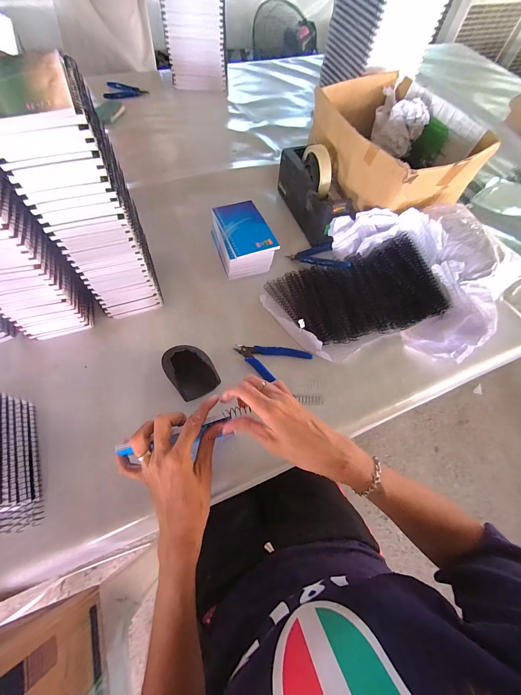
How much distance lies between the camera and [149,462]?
0.311m

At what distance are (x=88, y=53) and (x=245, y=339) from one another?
3.485 ft

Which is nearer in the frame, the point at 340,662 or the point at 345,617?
the point at 340,662

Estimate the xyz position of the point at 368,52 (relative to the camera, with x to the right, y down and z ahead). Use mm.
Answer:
(225, -614, 595)

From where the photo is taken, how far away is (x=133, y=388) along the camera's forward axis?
0.423m

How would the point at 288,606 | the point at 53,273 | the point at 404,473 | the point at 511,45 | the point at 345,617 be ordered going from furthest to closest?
the point at 511,45
the point at 404,473
the point at 53,273
the point at 288,606
the point at 345,617

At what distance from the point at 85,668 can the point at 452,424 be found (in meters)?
1.327

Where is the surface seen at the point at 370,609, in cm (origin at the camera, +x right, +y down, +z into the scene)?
(10.1, 24.1, 26.3)

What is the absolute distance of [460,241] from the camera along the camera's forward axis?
46.9 cm

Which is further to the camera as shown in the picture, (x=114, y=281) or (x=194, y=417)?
(x=114, y=281)

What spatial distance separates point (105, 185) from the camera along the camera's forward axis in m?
0.312

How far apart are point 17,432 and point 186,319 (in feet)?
0.880

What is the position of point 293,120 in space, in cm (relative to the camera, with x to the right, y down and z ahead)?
(9.7, -66.7, 84.0)

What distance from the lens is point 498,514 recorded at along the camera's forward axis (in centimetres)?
99.2

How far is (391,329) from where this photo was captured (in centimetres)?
49.5

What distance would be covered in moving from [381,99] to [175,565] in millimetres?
891

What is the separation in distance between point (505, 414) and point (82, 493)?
59.39 inches

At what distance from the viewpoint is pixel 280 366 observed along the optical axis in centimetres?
45.5

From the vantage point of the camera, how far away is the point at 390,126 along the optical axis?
57.8 centimetres

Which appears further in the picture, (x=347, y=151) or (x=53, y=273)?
(x=347, y=151)

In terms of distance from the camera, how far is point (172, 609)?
277mm

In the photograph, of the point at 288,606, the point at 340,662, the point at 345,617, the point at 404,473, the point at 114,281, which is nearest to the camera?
the point at 340,662

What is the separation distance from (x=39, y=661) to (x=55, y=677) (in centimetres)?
4.1
